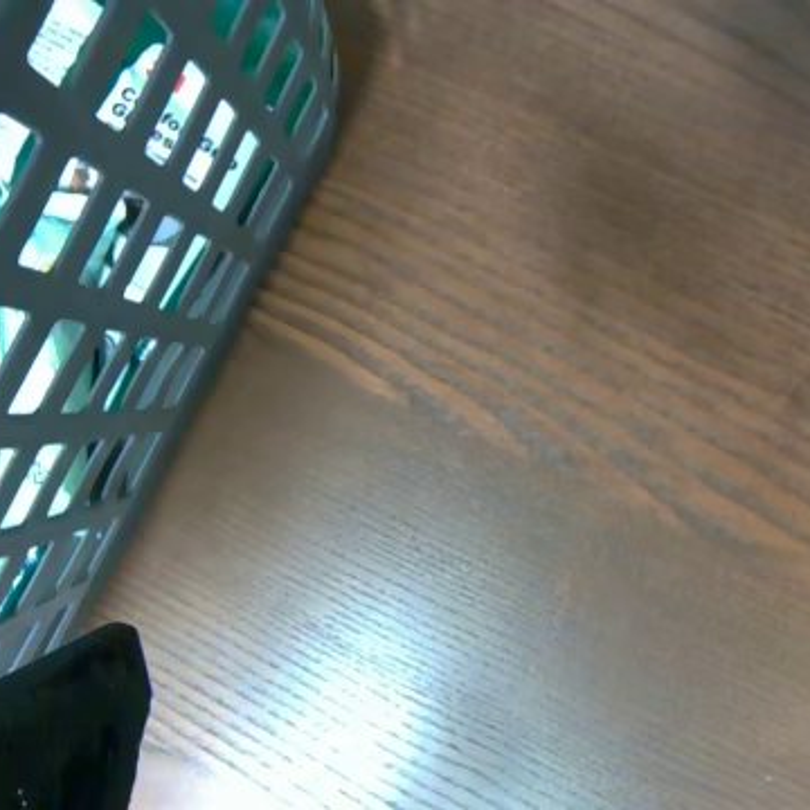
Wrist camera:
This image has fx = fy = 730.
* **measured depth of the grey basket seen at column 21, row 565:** 0.235 metres
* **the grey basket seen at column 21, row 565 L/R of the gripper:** left
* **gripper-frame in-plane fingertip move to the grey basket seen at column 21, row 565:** left by 0.158 metres, down by 0.078 metres
